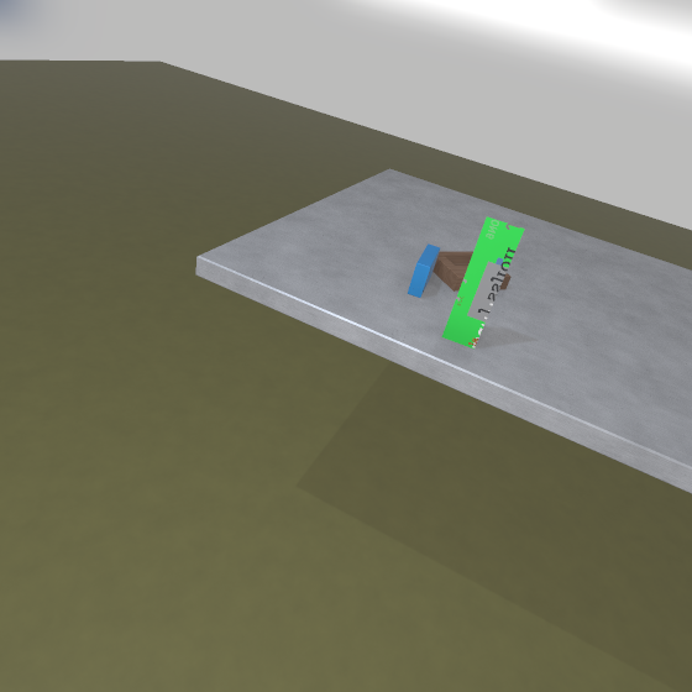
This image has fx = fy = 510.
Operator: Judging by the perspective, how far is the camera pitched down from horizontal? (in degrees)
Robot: 33
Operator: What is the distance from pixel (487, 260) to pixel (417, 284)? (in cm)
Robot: 14
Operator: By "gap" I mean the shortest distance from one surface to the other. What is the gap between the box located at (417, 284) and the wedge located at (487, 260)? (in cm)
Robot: 6
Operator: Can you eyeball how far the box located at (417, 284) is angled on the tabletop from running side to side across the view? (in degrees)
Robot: 71
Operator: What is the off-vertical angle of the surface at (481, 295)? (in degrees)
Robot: 0
